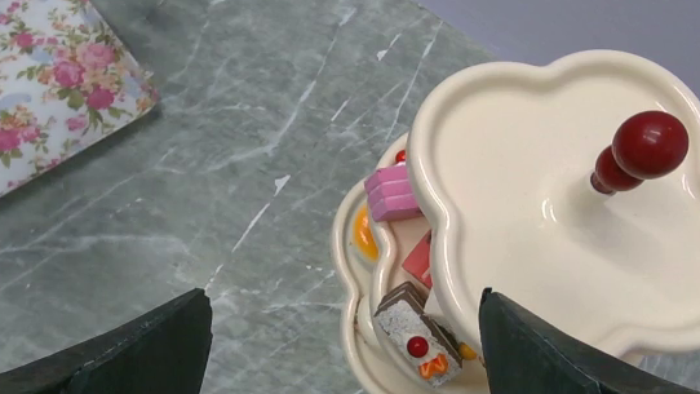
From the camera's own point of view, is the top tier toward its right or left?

right

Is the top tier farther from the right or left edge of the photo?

left

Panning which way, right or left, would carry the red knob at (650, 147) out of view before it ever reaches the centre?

left

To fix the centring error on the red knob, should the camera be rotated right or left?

right

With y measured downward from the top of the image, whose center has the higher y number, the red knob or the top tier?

the top tier

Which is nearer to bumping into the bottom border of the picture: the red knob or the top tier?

the top tier

